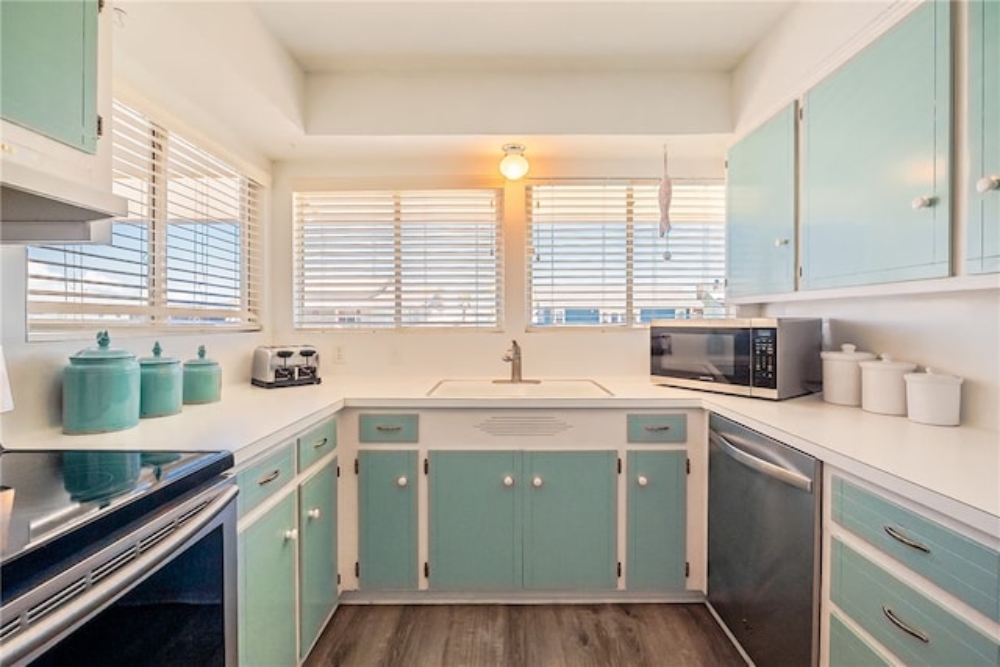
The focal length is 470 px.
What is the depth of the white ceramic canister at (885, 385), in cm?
156.7
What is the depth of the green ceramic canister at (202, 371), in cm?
177.0
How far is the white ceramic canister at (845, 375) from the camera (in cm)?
172.9
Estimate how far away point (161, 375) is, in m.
1.510
